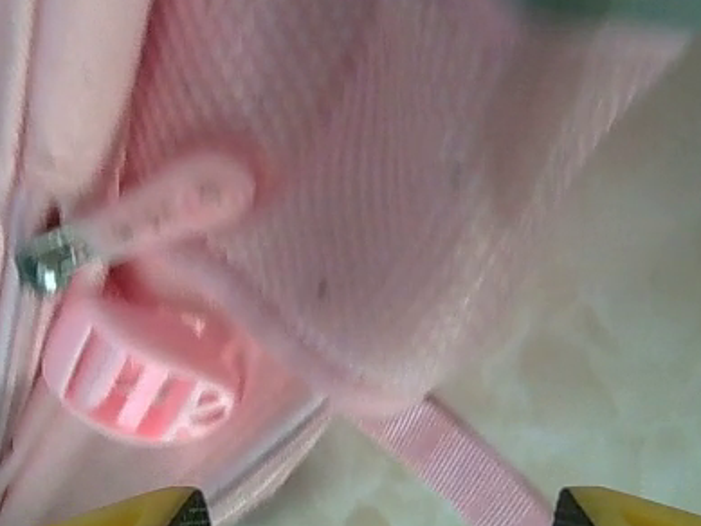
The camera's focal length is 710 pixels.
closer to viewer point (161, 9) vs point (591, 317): point (161, 9)
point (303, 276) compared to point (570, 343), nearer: point (303, 276)
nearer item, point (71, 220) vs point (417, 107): point (417, 107)
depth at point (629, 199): 6 inches
